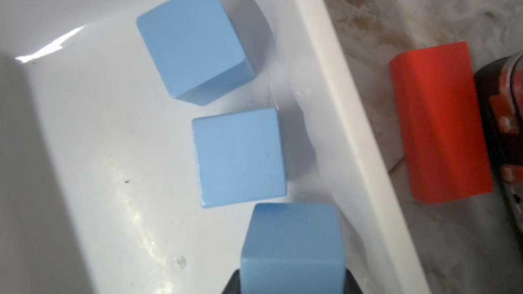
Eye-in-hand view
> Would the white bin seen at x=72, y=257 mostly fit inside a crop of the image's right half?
No.
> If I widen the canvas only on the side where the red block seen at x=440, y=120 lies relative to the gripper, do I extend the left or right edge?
Right.
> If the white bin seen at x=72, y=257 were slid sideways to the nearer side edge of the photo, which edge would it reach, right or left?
Left.
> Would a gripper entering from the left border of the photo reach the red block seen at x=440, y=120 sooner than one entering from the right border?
No.
